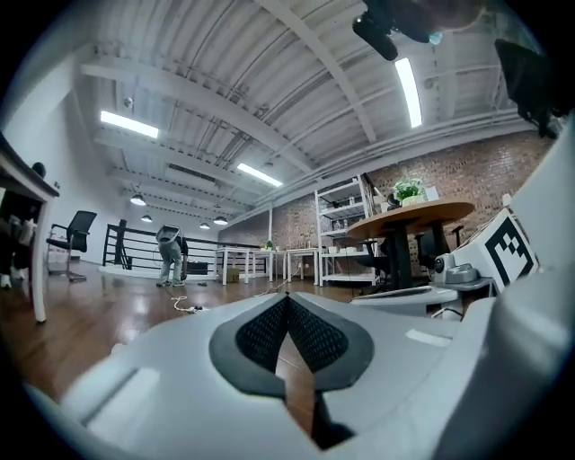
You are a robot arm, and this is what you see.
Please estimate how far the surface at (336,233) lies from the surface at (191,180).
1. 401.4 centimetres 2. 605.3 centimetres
1.
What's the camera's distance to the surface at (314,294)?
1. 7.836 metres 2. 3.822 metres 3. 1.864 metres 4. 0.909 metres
3.
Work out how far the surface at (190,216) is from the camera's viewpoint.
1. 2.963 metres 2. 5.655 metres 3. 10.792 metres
2.
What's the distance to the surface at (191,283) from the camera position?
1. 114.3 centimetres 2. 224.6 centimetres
2.
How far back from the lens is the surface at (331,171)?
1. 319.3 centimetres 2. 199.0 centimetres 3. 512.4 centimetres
1.
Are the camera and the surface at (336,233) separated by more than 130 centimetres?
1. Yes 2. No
1.
